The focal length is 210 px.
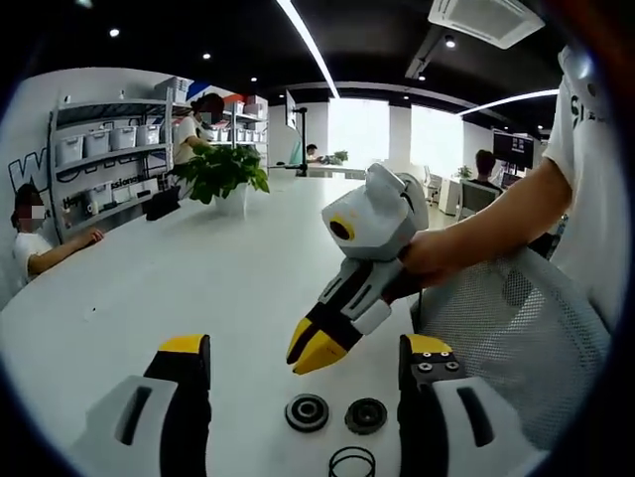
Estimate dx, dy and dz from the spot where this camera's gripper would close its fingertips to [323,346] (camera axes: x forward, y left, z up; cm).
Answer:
(4.1, -0.5, -2.7)

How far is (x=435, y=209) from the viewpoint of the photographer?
4296mm

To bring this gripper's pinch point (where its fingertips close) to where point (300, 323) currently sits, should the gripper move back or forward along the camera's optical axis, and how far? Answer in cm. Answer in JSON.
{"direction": "forward", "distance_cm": 8.4}

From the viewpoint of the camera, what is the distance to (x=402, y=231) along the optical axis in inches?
6.60

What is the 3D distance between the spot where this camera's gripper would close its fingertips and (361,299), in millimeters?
66

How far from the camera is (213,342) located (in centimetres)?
25.2

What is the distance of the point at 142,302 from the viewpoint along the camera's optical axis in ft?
0.980

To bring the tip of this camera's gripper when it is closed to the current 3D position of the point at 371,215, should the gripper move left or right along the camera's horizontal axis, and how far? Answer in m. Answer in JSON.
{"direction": "right", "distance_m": 0.045}

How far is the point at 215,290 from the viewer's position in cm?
36.2

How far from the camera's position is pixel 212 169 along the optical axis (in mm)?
685

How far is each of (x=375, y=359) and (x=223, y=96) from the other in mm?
4894

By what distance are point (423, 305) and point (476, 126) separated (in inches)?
267.17

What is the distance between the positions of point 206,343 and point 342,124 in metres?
5.918

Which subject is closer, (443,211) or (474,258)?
(474,258)

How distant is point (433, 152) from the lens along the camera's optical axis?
4.688 meters

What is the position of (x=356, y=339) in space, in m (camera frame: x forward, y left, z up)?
(0.163, -0.037, -0.083)

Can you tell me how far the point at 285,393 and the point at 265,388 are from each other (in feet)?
0.079

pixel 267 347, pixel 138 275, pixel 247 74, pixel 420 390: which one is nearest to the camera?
pixel 420 390

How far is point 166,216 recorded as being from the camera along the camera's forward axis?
831mm

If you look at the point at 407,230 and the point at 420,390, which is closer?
the point at 420,390

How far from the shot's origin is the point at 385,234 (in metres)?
0.163

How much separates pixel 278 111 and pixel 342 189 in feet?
16.558

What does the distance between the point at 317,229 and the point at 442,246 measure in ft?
1.642

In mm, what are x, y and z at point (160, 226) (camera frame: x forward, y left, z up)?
(696, 627, 65)

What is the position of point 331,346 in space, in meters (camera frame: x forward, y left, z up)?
(0.157, -0.016, -0.086)

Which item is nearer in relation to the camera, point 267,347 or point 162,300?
point 267,347

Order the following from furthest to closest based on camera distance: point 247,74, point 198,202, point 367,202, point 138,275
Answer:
point 247,74 → point 198,202 → point 138,275 → point 367,202
